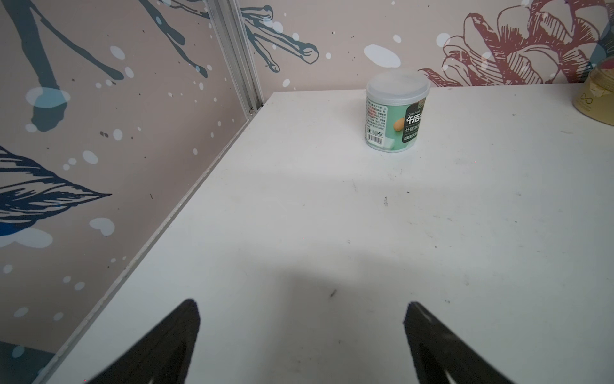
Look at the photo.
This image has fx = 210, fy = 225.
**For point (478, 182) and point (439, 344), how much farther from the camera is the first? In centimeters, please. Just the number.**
15.1

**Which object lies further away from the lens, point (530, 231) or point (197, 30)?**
point (197, 30)

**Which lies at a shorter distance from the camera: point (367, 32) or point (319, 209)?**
point (319, 209)

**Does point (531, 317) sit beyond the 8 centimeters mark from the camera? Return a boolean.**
True

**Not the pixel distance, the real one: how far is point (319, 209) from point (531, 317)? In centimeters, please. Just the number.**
17.5

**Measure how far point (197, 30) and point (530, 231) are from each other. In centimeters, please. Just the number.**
49.2

